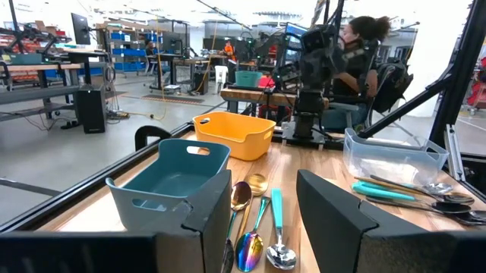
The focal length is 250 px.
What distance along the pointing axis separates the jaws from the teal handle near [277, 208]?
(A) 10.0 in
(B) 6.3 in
(A) 10.0 in
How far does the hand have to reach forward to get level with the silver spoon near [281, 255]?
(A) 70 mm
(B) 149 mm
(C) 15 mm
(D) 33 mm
(B) 149 mm
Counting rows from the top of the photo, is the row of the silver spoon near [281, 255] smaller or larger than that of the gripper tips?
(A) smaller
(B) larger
(B) larger
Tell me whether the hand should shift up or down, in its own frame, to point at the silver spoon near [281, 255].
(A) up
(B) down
(B) down
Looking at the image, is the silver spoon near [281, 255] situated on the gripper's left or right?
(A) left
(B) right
(B) right
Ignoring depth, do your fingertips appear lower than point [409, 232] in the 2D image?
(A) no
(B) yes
(A) no
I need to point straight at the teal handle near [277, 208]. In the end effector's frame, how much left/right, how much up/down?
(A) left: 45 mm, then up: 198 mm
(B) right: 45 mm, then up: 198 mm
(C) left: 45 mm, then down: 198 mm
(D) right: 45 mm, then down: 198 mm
(D) right: 45 mm, then down: 198 mm
